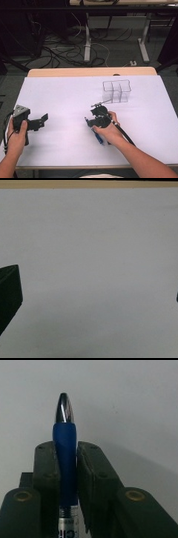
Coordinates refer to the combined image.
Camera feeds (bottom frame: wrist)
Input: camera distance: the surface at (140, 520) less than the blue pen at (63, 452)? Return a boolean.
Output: true
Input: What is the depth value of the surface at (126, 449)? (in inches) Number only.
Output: 5.4
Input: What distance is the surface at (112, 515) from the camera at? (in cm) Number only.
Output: 7.7
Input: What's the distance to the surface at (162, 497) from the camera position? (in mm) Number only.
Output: 128
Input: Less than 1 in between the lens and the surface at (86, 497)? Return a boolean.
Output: false
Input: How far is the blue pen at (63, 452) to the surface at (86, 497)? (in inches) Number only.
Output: 0.9
